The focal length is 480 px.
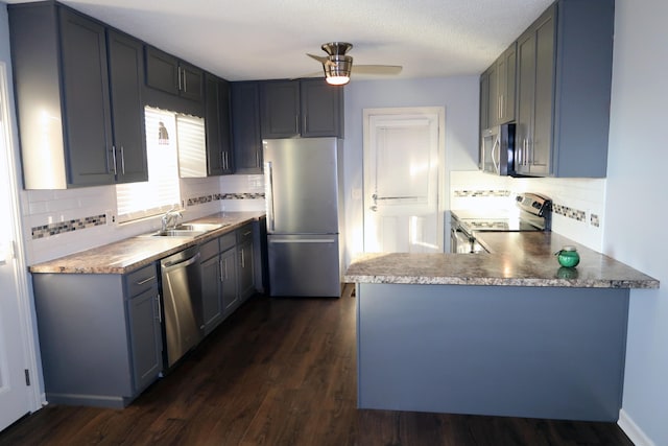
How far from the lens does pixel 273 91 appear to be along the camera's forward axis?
17.3 ft

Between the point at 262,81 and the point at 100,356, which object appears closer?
the point at 100,356

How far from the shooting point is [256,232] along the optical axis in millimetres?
5188

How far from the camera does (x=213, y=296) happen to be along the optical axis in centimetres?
409

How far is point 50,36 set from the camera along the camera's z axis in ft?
8.91

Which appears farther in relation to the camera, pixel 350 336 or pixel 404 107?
pixel 404 107

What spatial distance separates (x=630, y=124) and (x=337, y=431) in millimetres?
2265

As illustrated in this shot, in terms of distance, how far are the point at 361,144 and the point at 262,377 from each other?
3.14m

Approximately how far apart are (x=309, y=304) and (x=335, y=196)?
1142 mm

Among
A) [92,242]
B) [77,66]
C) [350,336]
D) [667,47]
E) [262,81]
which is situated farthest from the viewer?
[262,81]

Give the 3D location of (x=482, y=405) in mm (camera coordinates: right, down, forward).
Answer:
(833, 1023, 2705)

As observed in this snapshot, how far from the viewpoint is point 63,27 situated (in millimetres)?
2760

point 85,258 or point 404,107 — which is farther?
point 404,107

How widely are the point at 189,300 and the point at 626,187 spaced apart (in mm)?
2968

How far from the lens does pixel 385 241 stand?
5.74 m

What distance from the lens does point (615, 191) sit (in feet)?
9.08

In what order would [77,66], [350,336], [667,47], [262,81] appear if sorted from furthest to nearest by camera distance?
[262,81] > [350,336] > [77,66] > [667,47]

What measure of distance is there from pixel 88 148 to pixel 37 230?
58 centimetres

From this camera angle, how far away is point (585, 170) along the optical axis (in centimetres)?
286

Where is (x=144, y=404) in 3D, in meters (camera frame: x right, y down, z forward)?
(-1.17, 1.12, 2.97)

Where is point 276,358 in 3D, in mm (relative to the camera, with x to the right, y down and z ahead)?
(-435, 1019, 3625)

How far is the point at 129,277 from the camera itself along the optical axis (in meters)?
2.89

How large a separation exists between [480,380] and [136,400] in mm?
2094
